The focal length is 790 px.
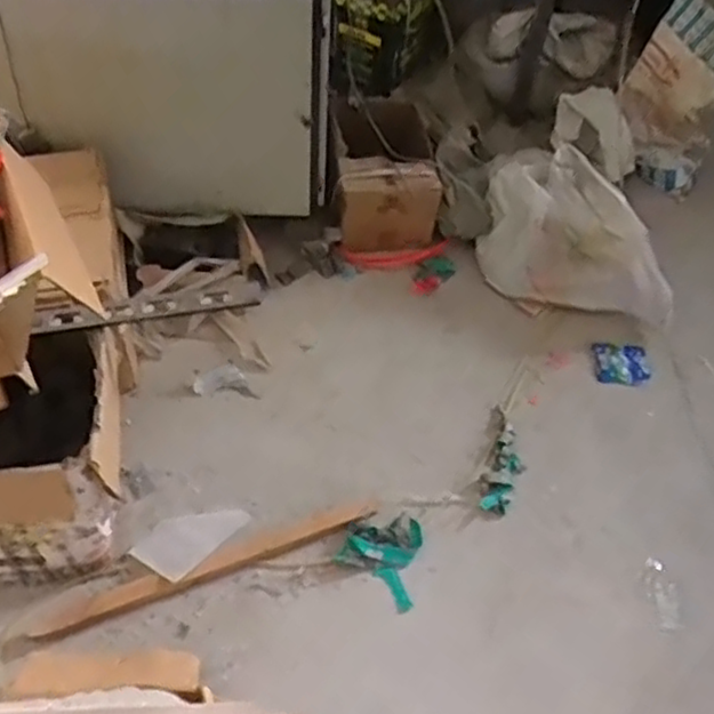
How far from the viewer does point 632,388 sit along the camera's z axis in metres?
1.796

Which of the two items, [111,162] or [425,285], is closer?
[111,162]

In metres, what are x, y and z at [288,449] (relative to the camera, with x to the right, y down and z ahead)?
(-0.150, 0.201, 1.729)

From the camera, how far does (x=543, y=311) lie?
195.3 centimetres

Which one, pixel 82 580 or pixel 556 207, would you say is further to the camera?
pixel 556 207

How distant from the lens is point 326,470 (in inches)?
67.10

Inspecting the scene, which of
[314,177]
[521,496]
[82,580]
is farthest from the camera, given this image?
[314,177]

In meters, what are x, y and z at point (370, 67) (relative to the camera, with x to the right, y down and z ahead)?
(0.041, -0.858, 2.315)

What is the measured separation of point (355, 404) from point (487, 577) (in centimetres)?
46.0

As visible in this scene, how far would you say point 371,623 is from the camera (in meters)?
1.497

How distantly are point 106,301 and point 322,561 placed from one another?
64.7 centimetres

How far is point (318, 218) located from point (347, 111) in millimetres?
363

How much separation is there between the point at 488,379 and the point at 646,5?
1.031m

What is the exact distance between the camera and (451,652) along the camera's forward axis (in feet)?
4.820

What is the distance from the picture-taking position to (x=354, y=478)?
1.681 m

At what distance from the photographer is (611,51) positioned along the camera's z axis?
83.17 inches

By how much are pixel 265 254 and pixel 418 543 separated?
0.818 meters

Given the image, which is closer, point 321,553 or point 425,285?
point 321,553

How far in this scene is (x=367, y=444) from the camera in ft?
5.622

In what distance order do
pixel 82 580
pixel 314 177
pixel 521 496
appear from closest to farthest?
pixel 82 580 < pixel 521 496 < pixel 314 177

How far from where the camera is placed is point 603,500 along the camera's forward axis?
69.43 inches

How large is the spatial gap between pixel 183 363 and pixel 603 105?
4.230ft

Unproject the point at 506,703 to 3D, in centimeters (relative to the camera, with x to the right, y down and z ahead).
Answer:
(26.3, 60.8, 142.0)
